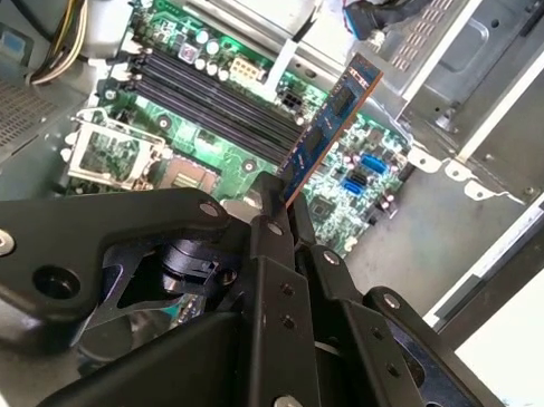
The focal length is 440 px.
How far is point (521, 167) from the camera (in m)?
0.264
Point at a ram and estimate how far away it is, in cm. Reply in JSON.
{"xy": [332, 119], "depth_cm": 14.5}
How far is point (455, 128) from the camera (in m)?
0.343
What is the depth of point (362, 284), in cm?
36.8
